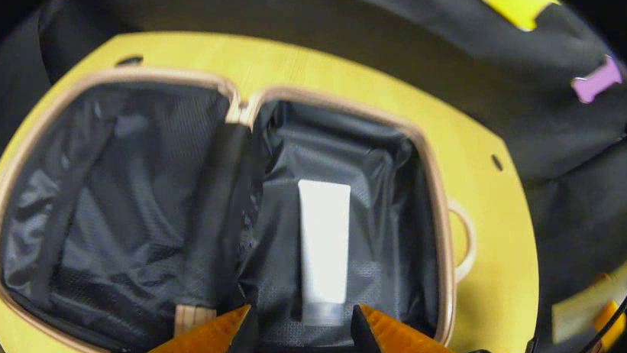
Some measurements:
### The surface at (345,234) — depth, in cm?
About 23.1 centimetres from the camera.

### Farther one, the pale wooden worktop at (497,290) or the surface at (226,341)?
The more distant is the pale wooden worktop at (497,290).

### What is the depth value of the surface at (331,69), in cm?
Its depth is about 40.5 centimetres.

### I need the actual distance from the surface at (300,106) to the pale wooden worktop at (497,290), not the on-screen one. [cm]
It comes to 48.0 centimetres.

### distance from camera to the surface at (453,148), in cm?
43.1 centimetres from the camera.

